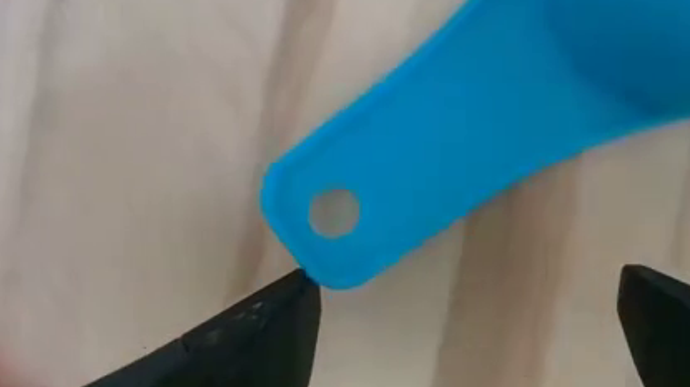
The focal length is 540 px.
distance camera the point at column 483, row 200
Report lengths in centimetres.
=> 11.7
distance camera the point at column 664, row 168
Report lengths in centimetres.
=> 11.7
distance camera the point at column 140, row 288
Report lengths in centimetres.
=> 12.5
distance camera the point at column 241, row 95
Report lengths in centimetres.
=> 11.9
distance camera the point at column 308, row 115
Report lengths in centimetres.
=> 11.9
